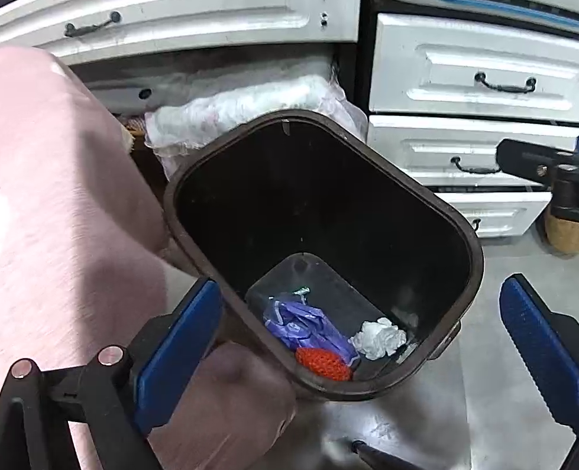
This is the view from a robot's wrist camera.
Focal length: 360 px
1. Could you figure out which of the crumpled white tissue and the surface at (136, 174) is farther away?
the crumpled white tissue
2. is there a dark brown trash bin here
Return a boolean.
true
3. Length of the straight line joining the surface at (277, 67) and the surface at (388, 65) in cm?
18.4 centimeters
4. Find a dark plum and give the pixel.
I'd need a view that shows the dark plum, and this one doesn't.
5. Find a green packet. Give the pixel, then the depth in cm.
This image doesn't seem to have a green packet in it.
